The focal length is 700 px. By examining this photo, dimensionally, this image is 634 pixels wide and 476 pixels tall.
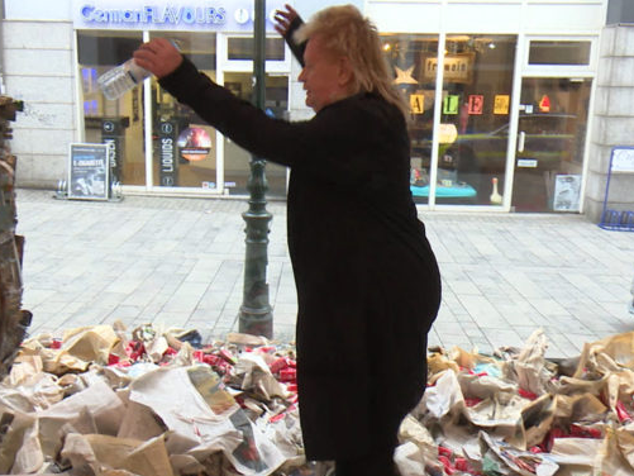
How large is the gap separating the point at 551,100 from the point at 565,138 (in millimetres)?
529

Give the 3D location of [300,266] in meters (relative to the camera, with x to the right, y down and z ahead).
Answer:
(-0.05, 0.08, 1.97)

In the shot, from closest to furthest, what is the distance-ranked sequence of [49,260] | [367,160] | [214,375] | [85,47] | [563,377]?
[367,160], [214,375], [563,377], [49,260], [85,47]

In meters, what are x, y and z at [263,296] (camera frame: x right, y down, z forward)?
(-0.35, 0.38, 4.55)

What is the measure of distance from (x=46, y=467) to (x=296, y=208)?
4.22 feet

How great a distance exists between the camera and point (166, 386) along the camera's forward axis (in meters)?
2.80

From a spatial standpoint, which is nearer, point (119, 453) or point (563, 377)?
point (119, 453)

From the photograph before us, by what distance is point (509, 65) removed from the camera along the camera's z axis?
868cm

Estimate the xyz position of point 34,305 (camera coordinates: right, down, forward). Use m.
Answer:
(-2.10, 0.50, 5.10)

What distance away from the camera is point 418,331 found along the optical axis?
2.03m

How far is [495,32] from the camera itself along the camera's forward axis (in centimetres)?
823

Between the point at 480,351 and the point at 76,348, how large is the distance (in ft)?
8.21

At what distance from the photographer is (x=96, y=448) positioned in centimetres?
232

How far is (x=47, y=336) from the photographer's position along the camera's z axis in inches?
155

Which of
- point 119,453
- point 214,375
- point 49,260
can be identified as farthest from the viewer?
point 49,260

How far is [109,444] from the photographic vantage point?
2.35m

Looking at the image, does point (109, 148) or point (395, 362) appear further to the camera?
point (109, 148)

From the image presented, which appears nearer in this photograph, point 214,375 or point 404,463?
point 404,463

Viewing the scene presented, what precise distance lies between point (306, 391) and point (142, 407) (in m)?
0.87

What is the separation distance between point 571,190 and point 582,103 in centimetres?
107

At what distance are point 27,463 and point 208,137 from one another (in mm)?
7379

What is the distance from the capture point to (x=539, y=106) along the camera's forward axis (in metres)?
9.00

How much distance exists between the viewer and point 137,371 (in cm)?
321
